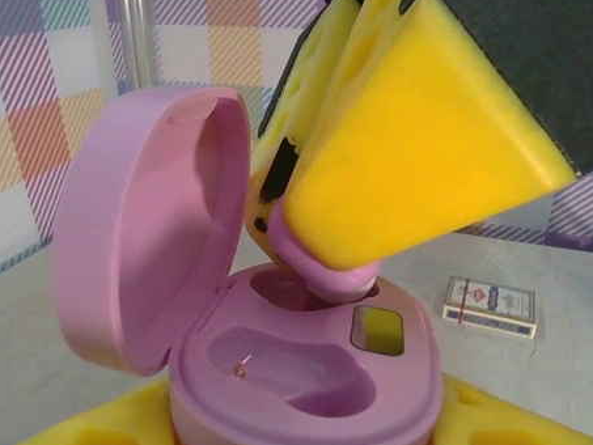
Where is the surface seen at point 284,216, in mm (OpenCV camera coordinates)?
(-2, -1, 80)

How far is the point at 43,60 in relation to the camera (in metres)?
0.671

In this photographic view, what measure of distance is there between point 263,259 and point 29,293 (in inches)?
10.49

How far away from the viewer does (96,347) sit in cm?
6.5

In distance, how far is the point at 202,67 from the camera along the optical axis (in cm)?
81.7

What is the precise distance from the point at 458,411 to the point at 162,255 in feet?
0.168

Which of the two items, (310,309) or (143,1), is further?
(143,1)

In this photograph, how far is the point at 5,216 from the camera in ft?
2.117

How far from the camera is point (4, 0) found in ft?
1.981

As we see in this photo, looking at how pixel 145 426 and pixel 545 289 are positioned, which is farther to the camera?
pixel 545 289

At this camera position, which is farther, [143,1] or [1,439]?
[143,1]

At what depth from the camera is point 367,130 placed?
7.1 centimetres

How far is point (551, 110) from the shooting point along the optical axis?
69 millimetres

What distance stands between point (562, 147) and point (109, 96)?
82.3 cm

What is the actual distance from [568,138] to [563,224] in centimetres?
73.8

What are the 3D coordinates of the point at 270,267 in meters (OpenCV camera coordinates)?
(-0.005, 0.009, 0.099)

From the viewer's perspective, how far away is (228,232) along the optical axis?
104 millimetres

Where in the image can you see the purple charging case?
(323, 416)
